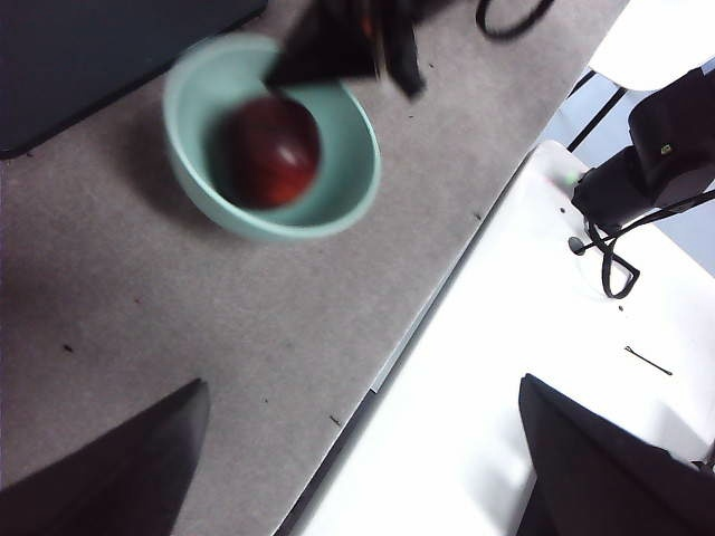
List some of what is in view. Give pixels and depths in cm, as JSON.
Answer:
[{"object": "plum", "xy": [270, 151], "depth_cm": 30.1}, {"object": "bowl", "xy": [348, 190], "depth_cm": 34.3}]

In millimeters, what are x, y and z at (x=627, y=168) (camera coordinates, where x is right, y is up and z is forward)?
(227, 88, 443)

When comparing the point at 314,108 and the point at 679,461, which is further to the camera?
the point at 314,108

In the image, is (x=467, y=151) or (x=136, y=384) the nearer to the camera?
(x=136, y=384)

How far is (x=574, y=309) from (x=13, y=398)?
0.410m

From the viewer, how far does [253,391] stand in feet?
1.013

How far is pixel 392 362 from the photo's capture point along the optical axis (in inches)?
14.24

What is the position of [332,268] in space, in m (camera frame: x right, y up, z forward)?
(-0.024, 0.000, 0.363)

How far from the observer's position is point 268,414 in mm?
307

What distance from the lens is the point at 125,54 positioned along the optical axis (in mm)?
351

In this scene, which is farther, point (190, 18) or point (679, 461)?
point (190, 18)

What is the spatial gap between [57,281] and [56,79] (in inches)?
5.34

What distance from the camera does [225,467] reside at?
11.31 inches

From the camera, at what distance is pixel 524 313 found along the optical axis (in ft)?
1.386

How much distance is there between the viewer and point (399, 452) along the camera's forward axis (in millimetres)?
334

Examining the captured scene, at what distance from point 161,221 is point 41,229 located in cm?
6.4

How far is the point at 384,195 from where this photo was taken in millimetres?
407

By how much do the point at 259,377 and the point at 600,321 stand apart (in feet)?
1.018
